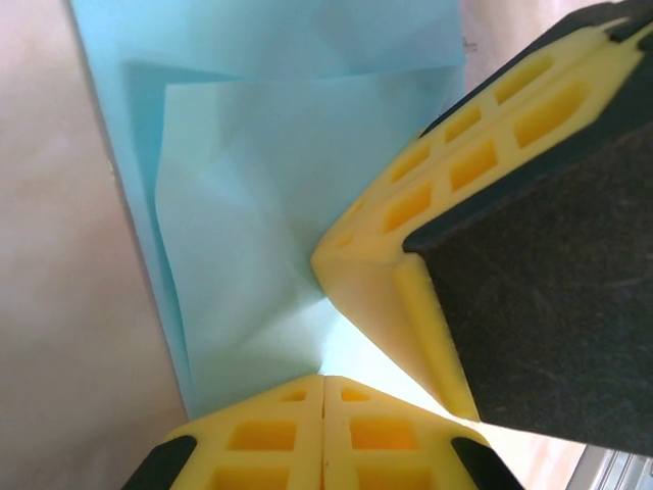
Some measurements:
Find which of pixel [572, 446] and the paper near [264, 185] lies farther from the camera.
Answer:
Pixel [572, 446] is further away.
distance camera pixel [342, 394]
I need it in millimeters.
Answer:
Close to 80 millimeters.
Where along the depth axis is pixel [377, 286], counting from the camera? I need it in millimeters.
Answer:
Close to 65 millimeters.
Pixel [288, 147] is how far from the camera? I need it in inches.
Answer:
Estimated at 3.2 inches.
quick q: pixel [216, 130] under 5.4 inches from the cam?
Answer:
Yes.
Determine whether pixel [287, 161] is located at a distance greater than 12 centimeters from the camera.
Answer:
No.
